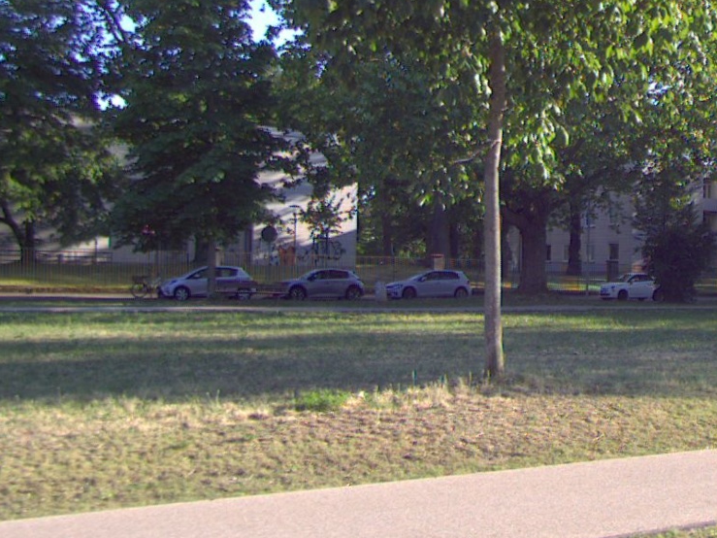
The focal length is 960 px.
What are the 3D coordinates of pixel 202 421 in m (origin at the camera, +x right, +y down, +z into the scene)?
(-1.11, 1.08, 7.43)

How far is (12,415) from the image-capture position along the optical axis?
7.55 meters

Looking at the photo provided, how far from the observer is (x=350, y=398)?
8234mm

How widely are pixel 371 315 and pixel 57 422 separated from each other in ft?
44.3

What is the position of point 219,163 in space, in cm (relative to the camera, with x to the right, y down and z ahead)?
(-375, -285, 2817)

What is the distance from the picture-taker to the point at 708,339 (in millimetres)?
14583

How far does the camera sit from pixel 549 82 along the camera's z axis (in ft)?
35.7

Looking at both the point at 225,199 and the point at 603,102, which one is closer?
the point at 603,102

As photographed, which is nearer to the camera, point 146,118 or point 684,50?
point 684,50

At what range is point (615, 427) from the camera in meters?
7.66

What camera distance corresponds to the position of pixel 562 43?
351 inches

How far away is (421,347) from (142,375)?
411cm

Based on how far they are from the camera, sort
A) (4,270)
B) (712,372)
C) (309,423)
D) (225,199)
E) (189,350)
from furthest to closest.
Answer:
(4,270), (225,199), (189,350), (712,372), (309,423)

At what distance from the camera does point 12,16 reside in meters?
51.6

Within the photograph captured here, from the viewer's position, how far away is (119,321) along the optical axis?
59.4 feet

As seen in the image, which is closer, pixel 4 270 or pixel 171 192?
pixel 171 192

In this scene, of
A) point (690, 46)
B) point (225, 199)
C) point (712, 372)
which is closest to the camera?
point (690, 46)

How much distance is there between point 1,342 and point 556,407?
8852mm

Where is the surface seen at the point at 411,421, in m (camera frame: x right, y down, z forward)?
(0.44, 1.16, 7.57)

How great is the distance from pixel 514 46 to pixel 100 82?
4760cm

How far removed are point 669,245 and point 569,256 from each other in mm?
31295

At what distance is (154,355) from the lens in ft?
40.1

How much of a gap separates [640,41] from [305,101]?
19.2m
